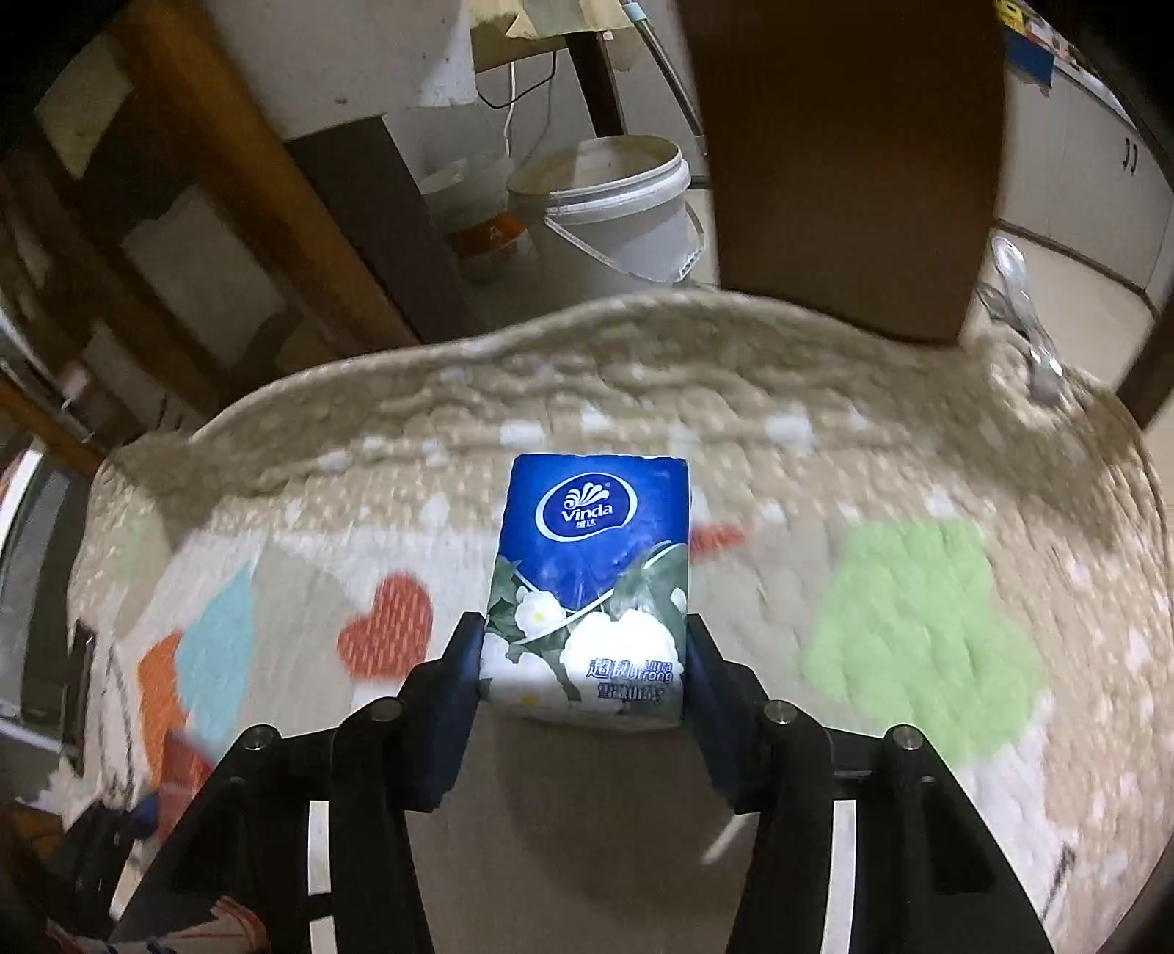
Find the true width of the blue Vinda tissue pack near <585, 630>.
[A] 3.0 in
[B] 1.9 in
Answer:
[B]
